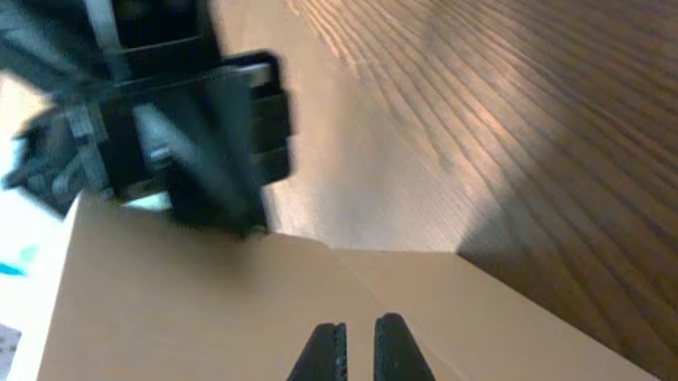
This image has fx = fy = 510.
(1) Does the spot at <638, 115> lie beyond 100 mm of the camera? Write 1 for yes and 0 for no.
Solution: 1
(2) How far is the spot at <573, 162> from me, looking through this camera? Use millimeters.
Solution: about 262 mm
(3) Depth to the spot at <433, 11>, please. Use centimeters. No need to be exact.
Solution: about 38 cm
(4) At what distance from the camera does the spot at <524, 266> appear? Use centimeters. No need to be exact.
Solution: about 29 cm
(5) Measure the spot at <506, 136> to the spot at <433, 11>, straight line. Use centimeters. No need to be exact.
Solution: about 13 cm
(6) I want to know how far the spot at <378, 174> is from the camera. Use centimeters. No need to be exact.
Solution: about 45 cm
